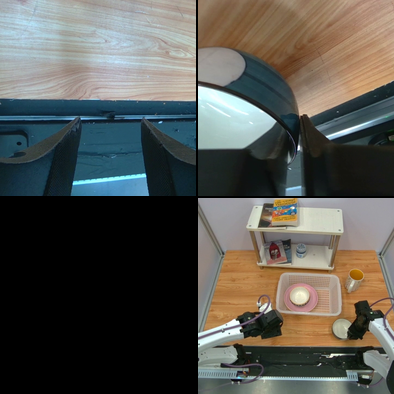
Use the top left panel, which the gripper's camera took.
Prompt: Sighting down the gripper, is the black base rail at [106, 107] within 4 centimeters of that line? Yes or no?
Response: no

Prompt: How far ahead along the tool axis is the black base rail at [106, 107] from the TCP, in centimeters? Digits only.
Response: 8.6

